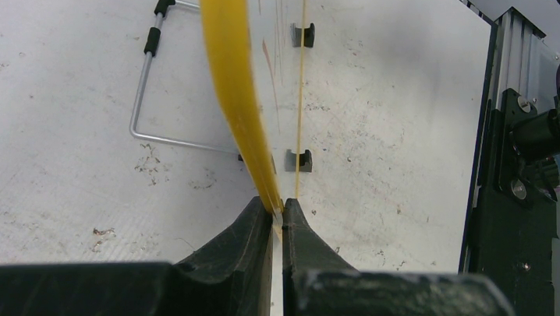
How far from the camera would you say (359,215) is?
353mm

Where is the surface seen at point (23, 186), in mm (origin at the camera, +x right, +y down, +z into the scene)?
(-190, 21, 251)

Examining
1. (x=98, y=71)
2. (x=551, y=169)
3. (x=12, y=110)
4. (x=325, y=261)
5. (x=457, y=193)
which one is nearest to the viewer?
(x=325, y=261)

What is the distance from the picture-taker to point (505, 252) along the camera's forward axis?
0.411 m

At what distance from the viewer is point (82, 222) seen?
25.7 centimetres

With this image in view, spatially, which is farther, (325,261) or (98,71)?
(98,71)

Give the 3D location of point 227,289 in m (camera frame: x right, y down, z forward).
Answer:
(-0.008, 0.021, 0.053)

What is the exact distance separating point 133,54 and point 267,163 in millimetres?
290

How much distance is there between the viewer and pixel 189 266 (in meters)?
0.074

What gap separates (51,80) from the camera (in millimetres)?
284

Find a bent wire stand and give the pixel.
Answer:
(141, 92)

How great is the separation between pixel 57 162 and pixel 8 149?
0.033 m

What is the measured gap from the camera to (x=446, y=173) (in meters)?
0.425

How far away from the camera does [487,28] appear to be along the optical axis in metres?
0.586

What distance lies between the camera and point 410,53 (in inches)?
18.75

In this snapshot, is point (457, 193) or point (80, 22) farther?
point (457, 193)

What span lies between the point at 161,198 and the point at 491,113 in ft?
1.570

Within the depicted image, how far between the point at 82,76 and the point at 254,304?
11.36 inches
